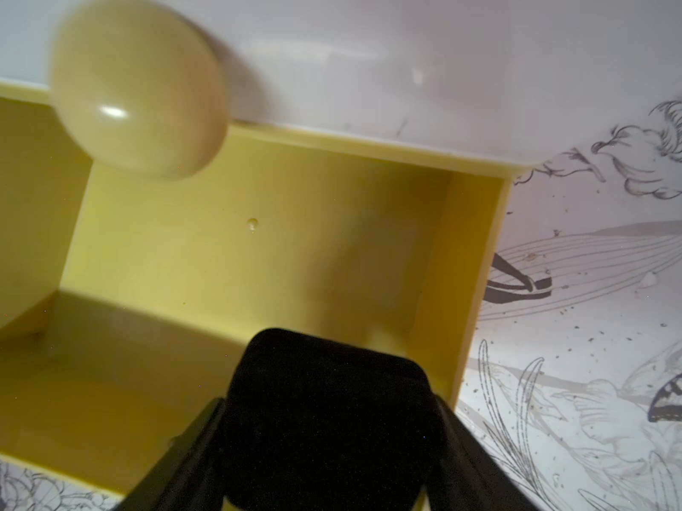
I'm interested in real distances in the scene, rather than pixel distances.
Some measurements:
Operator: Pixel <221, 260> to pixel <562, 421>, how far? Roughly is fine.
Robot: 8 inches.
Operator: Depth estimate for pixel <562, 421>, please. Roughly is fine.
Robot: 6 inches.
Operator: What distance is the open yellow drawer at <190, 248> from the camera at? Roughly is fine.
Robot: 6 inches.
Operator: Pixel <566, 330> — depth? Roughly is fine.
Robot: 6 inches.
